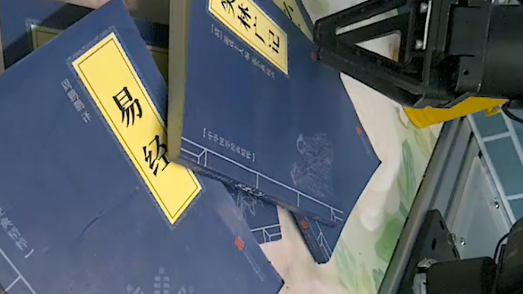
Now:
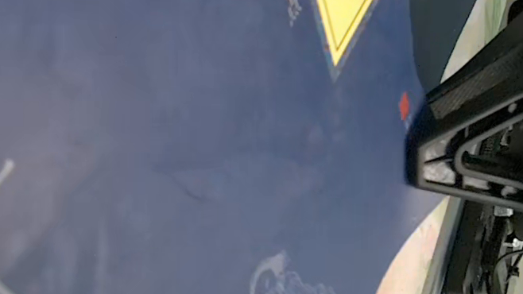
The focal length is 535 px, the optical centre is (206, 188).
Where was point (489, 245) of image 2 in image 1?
out of view
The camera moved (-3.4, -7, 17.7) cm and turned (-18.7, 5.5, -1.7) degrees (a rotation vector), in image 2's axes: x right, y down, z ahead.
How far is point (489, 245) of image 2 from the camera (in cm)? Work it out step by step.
Match in image 1: out of view, so can't triangulate
Depth ≈ 31.0 cm
